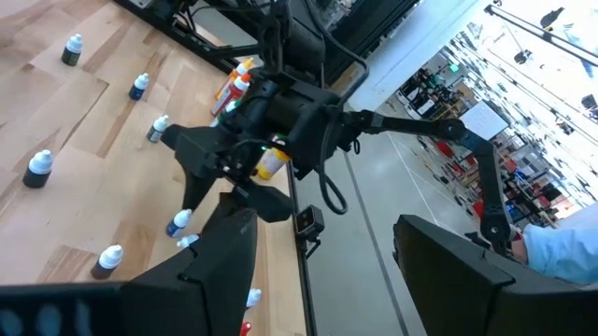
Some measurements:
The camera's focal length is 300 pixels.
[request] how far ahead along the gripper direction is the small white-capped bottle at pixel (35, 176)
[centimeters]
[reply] 17.9 centimeters
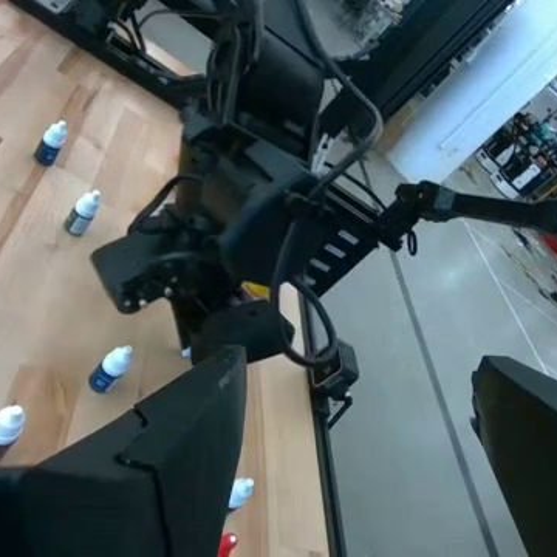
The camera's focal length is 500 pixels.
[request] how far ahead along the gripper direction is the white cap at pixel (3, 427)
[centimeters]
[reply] 13.7 centimeters
